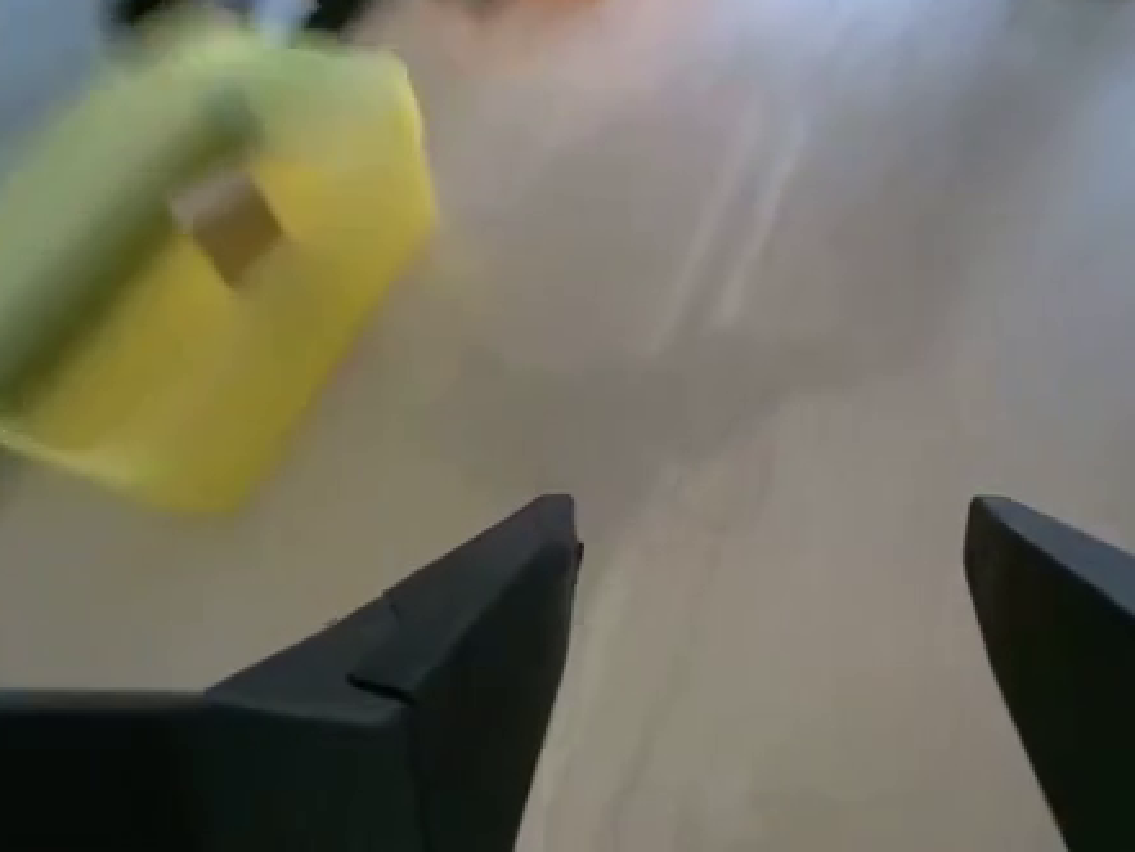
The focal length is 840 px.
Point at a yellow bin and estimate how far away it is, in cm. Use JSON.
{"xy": [114, 328], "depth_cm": 34.2}
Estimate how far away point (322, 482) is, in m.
0.302
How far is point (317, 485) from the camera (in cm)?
30.2
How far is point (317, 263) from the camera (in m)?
0.299
